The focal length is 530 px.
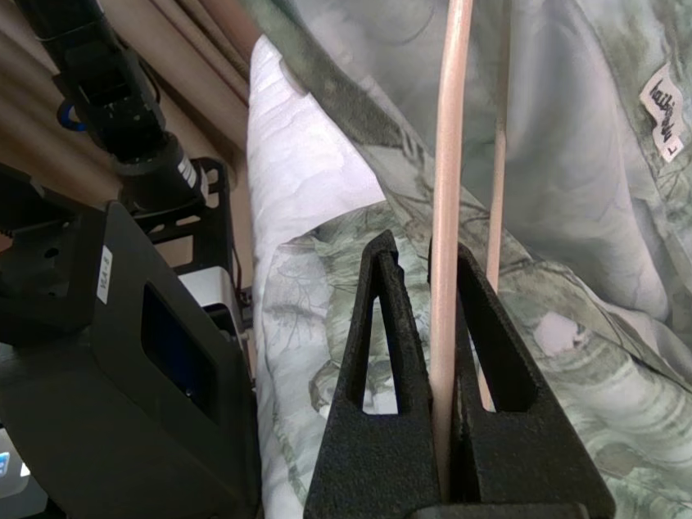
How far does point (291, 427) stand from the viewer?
1.535 ft

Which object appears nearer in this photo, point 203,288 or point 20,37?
point 203,288

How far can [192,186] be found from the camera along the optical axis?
0.695 meters

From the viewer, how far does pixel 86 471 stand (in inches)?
14.28

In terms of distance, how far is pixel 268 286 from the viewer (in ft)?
1.895

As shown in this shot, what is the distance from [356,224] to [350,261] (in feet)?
0.162

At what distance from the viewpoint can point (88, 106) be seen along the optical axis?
1.908ft

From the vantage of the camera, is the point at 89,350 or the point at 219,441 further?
the point at 219,441

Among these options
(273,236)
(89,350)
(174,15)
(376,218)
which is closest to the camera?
(89,350)

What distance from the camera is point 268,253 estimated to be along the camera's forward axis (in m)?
0.627

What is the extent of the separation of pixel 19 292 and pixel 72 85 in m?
0.358

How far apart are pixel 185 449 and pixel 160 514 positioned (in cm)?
9.9

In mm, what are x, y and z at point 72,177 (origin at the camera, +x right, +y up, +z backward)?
(-903, 271, -1792)

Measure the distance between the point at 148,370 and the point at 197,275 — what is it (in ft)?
0.872

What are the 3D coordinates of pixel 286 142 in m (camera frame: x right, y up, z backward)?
(-0.081, 0.160, -0.729)

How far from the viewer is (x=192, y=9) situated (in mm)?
1548

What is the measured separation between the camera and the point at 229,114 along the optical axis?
67.13 inches

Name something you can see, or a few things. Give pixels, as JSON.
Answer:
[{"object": "hanger", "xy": [450, 179]}]
